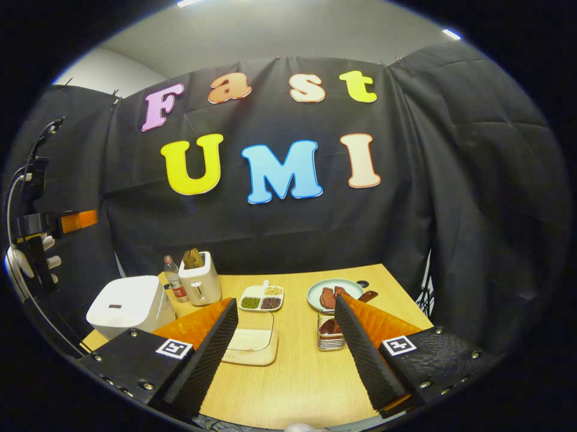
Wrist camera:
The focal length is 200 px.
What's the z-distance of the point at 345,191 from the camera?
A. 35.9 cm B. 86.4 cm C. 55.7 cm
B.
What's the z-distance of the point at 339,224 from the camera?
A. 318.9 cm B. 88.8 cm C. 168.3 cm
B.
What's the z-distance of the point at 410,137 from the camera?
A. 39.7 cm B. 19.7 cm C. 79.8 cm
C.
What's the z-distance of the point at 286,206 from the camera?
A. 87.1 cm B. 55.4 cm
A.
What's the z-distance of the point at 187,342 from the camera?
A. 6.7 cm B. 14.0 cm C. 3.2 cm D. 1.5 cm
A.
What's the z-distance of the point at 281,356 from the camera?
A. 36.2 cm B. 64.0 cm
A.
